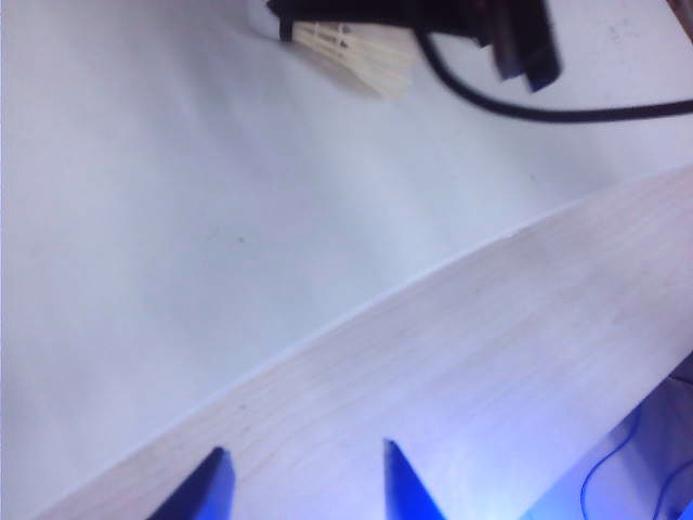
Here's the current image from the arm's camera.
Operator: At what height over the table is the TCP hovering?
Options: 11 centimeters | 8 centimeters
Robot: 11 centimeters
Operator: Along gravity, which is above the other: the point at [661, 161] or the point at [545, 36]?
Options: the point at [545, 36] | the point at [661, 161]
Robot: the point at [545, 36]
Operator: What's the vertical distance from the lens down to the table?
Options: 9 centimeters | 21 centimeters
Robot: 21 centimeters
